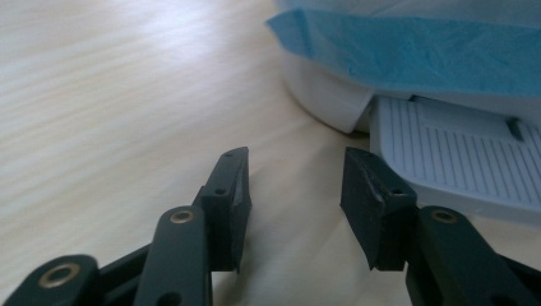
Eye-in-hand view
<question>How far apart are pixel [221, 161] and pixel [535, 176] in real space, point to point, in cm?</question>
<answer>9.9 cm</answer>
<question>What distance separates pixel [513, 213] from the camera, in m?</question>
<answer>0.080 m</answer>
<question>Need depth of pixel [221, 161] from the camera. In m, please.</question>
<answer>0.089 m</answer>
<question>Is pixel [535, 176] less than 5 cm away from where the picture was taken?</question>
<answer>no</answer>
